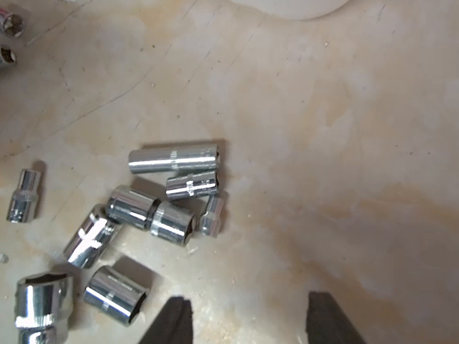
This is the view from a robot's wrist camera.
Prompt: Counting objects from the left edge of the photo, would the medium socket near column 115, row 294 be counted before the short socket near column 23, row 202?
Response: no

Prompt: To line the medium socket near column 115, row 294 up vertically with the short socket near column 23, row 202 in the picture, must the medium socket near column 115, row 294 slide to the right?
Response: no

